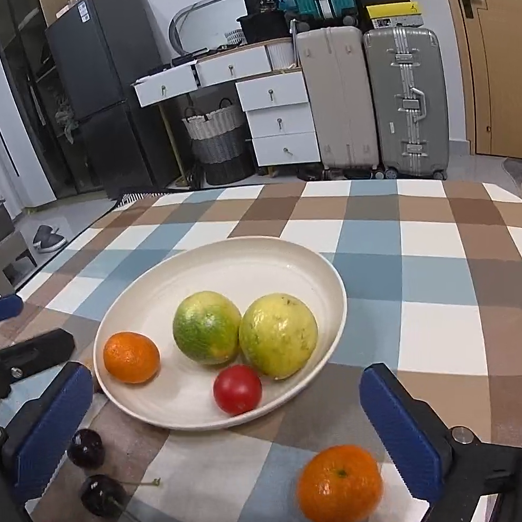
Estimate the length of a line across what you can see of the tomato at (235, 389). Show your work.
True size ≈ 3.0 cm
Edge pixels: (214, 398), (260, 381)
Size in the image = √((260 - 214)² + (398 - 381)²) = 49 px
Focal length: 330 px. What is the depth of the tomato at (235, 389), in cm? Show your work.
Distance from the camera = focal length × true size / size in the image = 330 × 3.0 / 49 = 20.2 cm
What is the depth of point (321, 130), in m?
1.52
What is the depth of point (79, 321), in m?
0.34
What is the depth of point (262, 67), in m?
1.42
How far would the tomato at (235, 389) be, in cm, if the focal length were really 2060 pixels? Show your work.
Distance from the camera = focal length × true size / size in the image = 2060 × 3.0 / 49 = 126.1 cm
